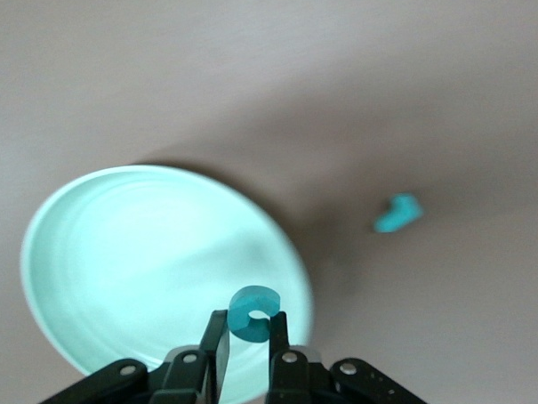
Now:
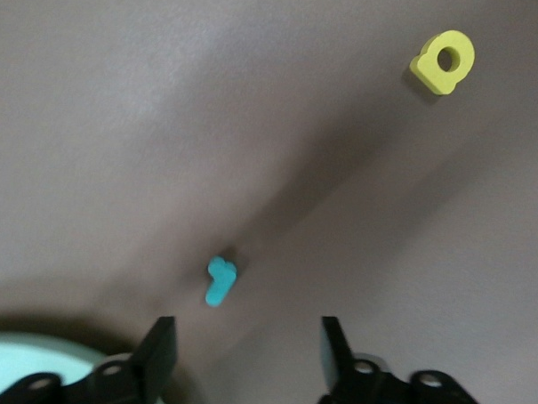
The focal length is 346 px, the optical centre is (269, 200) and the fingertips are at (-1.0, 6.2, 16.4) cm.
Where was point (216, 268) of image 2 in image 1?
[397, 200]
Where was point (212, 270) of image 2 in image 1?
[393, 201]
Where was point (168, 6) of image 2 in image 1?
out of view
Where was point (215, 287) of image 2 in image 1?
[392, 217]
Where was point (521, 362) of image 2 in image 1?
out of view
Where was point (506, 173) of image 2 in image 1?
out of view
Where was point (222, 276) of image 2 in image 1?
[402, 208]
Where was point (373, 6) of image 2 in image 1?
out of view
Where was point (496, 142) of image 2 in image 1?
out of view
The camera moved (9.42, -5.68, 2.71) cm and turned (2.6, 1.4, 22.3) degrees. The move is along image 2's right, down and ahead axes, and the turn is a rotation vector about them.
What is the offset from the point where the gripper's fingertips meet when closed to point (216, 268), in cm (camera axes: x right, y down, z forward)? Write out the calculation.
In image 1: (397, 200)
Lens distortion: small
With the camera's turn undone = (397, 200) rotated by (-2.6, -1.4, -22.3) degrees = (381, 169)
Parallax in x = 381 - 216 = 165 px
Pixels from centre = 381 - 269 = 112 px
Depth = (focal length * move right - pixels from centre * move ahead) / parallax = (346 * 9.42 - 112 * 2.71) / 165 = (3259.32 - 303.52) / 165 = 2955.8 / 165 = 17.9 cm
Right of the camera = (x - centre x) * depth / focal length = (216 - 269) * 17.9 / 346 = -2.7 cm
Down from the camera = (y - centre y) * depth / focal length = (268 - 200) * 17.9 / 346 = 3.5 cm
From the fingertips = (right, down, depth) - fingertips = (-2.7, 3.5, 17.9) - (-1.0, 6.2, 16.4) = (-1.7, -2.7, 1.5) cm
If I closed now, would that point be between the fingertips? no
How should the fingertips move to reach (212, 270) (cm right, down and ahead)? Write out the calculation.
In image 1: (393, 201)
Lens distortion: small
With the camera's turn undone = (393, 201) rotated by (-2.6, -1.4, -22.3) degrees = (378, 171)
Parallax in x = 378 - 212 = 166 px
Pixels from centre = 378 - 269 = 109 px
Depth = (focal length * move right - pixels from centre * move ahead) / parallax = (346 * 9.42 - 109 * 2.71) / 166 = (3259.32 - 295.39) / 166 = 2963.93 / 166 = 17.9 cm
Right of the camera = (x - centre x) * depth / focal length = (212 - 269) * 17.9 / 346 = -2.9 cm
Down from the camera = (y - centre y) * depth / focal length = (270 - 200) * 17.9 / 346 = 3.6 cm
From the fingertips = (right, down, depth) - fingertips = (-2.9, 3.6, 17.9) - (-1.0, 6.2, 16.4) = (-1.9, -2.6, 1.5) cm
If I closed now, would that point be between the fingertips? no
